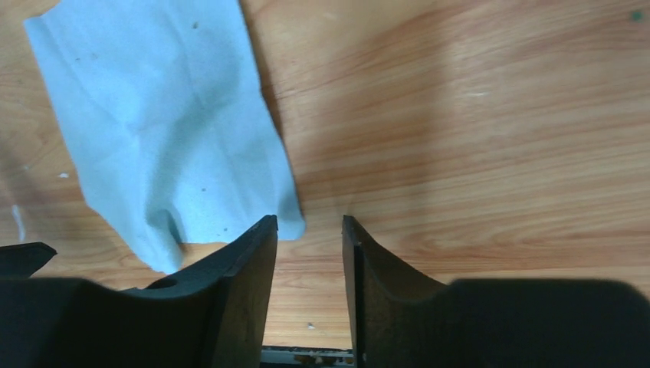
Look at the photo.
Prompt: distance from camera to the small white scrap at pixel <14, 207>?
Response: 8 inches.

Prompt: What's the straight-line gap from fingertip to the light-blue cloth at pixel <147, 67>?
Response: 4 inches.

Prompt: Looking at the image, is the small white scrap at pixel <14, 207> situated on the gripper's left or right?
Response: Left.

